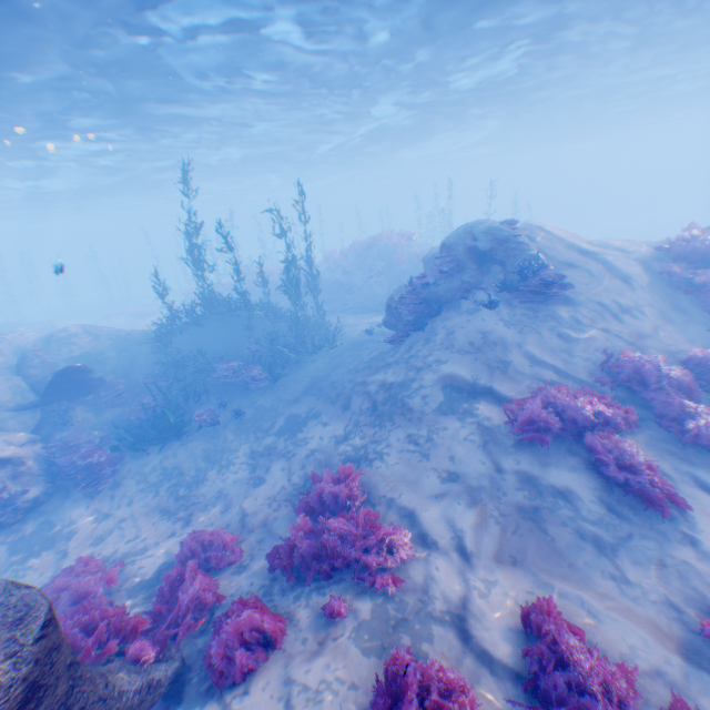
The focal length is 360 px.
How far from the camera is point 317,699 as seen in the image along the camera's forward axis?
389 centimetres

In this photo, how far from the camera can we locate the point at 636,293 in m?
10.5

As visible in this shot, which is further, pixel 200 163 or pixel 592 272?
pixel 200 163

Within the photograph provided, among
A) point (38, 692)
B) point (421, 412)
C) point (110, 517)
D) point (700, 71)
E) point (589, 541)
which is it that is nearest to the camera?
point (38, 692)

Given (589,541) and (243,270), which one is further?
(243,270)

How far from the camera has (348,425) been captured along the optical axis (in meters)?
10.4

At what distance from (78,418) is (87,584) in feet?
25.3

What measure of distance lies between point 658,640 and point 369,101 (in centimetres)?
2745

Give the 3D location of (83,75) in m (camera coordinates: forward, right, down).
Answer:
(14.85, -11.35, -11.67)

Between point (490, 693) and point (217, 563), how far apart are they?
5462 mm

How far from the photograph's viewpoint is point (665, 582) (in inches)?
204

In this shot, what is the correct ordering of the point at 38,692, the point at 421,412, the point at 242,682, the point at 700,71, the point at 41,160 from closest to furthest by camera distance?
the point at 38,692 < the point at 242,682 < the point at 421,412 < the point at 41,160 < the point at 700,71

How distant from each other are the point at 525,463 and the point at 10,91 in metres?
24.0

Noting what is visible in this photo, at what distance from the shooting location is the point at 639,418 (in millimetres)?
7785

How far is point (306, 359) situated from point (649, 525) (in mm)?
12597

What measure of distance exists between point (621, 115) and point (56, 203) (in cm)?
6513

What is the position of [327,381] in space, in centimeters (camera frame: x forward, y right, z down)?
(1328, -102, 98)

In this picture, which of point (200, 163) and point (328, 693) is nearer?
point (328, 693)

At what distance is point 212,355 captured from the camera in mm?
15758

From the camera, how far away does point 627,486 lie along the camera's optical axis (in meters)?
6.12

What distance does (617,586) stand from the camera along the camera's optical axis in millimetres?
5227

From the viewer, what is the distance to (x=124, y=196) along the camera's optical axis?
4353 centimetres

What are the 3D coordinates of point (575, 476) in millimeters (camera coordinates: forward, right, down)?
(6621, 4107, 2266)
